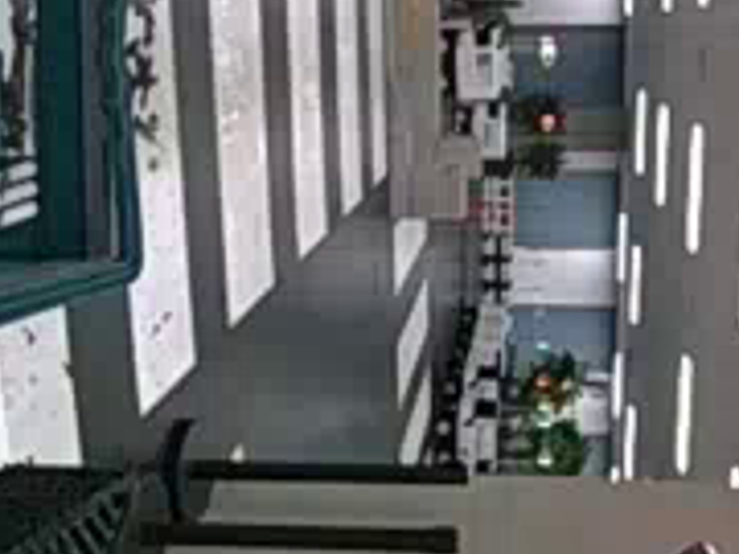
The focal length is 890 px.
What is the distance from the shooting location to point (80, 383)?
226.0 centimetres

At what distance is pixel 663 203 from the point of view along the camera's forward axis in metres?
10.037

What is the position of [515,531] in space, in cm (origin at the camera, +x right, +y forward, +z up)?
(46.1, 280.0, -79.0)

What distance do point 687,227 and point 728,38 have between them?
89.15 inches

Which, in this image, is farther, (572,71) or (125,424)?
(572,71)

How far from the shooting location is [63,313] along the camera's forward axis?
7.111 feet

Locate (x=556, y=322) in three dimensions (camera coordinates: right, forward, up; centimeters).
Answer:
(271.2, 1270.3, -64.5)

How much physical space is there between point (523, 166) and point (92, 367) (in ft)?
34.786

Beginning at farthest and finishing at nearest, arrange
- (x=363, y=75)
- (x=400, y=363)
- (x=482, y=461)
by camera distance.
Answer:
(x=482, y=461), (x=400, y=363), (x=363, y=75)

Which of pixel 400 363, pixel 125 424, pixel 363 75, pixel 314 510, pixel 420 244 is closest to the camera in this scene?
pixel 125 424

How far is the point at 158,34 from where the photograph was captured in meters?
2.593

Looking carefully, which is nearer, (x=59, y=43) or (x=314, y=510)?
(x=59, y=43)

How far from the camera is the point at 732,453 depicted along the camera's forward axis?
6.711 m

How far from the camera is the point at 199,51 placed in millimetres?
2891

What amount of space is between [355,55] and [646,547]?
3.443 m

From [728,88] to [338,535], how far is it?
19.278 ft

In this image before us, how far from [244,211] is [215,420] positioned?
77.5 cm

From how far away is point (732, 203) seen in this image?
6.797m

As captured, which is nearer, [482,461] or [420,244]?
[420,244]

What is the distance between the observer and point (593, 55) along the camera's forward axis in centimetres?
1185.6

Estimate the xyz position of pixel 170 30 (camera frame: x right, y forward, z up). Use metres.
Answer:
(-0.583, 2.675, 0.736)

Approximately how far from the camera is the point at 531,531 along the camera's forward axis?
9.168 feet

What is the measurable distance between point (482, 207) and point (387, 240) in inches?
249.15
